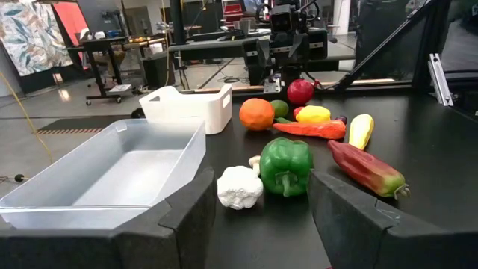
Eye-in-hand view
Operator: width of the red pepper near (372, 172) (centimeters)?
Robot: Looks like 4.1 cm.
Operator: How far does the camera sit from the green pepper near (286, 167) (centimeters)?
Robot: Close to 30.5 cm.
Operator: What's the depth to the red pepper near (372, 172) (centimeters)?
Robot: 32.0 cm from the camera.
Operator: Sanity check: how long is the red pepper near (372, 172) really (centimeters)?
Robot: Roughly 13.2 cm.
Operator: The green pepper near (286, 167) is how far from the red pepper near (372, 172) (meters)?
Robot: 0.119 m
